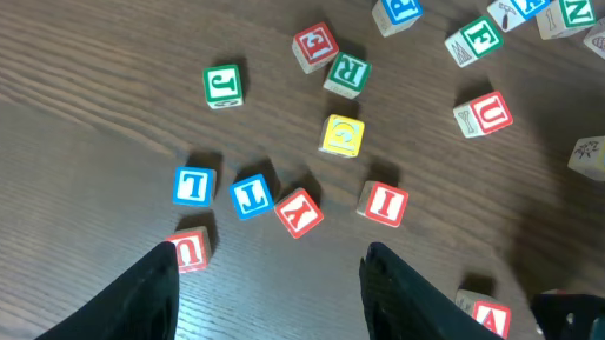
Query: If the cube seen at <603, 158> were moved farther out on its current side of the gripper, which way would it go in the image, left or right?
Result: right
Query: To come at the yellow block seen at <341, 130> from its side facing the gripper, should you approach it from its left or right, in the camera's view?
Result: left
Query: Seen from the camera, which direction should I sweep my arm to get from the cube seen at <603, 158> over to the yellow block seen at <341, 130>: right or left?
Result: left
